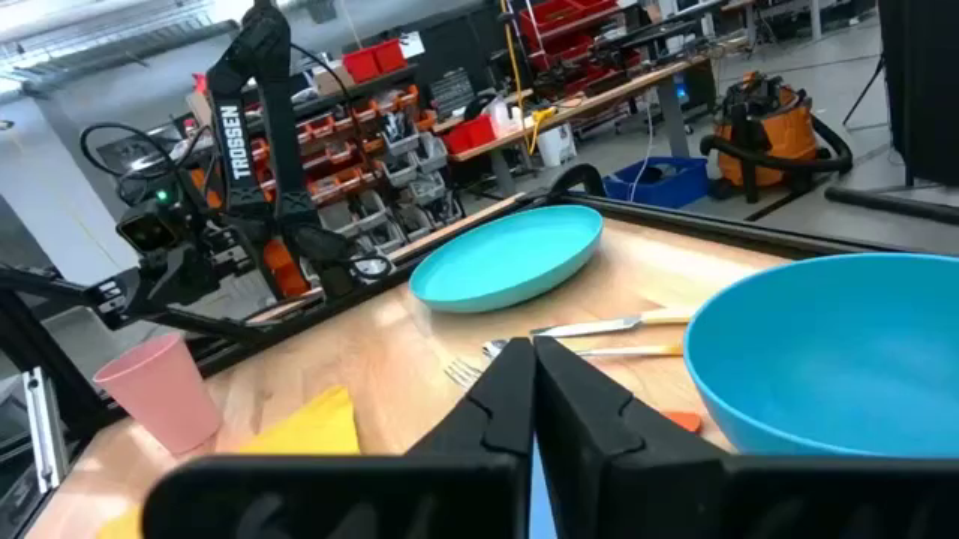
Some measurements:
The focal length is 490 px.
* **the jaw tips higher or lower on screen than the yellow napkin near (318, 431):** Higher
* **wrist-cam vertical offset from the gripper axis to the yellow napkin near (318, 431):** Down by 22.4 cm
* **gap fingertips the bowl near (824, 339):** 25.8 cm
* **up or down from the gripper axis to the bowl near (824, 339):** Down
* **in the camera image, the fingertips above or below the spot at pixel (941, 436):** Above
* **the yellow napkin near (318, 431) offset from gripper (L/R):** Left by 15.5 cm
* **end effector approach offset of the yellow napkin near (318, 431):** 25.0 cm
